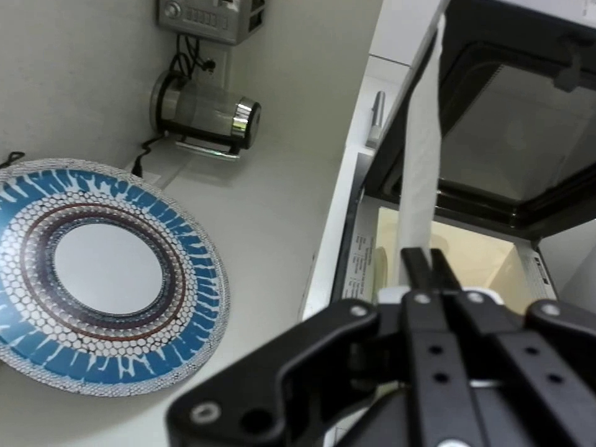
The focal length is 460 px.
| straight-line distance the spot at (577, 328) to the white plate near (422, 149) (m) | 0.08 |
| the white plate near (422, 149) depth value (m) | 0.17 |
| d_depth(the spot at (180, 269), the spot at (567, 154)) (m) | 0.41 |
